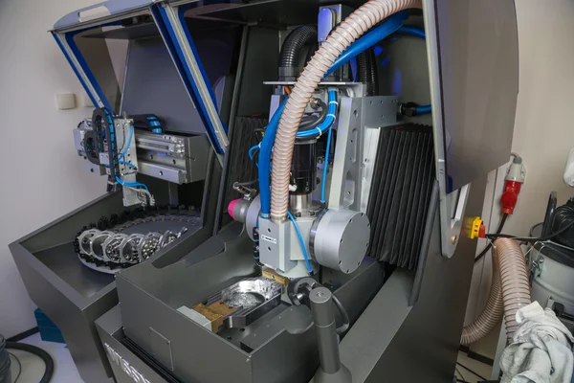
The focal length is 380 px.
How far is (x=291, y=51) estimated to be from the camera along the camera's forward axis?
1.04 metres

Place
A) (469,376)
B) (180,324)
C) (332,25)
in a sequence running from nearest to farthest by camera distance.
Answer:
(180,324)
(332,25)
(469,376)

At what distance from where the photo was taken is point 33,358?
1845 mm

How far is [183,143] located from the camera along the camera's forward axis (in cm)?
130

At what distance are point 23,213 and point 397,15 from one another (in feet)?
6.46

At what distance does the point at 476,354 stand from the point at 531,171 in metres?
0.83

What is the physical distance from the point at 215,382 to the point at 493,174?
4.15 feet

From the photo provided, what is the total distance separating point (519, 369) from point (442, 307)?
0.23m

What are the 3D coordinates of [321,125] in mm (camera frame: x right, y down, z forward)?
(77, -144, 842)

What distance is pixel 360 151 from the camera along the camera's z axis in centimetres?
95

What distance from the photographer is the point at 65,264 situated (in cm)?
142

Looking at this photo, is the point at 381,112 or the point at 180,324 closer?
the point at 180,324

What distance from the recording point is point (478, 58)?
0.84m

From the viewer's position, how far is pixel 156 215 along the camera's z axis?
1683mm

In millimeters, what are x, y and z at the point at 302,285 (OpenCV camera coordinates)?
(37, 221, 895)

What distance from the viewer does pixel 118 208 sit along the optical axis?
1692 mm

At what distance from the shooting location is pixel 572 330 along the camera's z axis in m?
1.01

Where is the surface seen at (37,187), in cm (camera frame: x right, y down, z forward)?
(-127, -2, 195)

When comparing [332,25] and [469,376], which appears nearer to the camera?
[332,25]

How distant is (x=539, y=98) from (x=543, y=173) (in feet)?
0.89

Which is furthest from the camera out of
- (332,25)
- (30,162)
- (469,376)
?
(30,162)

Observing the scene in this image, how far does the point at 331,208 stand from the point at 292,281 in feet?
0.66

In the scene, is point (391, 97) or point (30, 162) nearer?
point (391, 97)
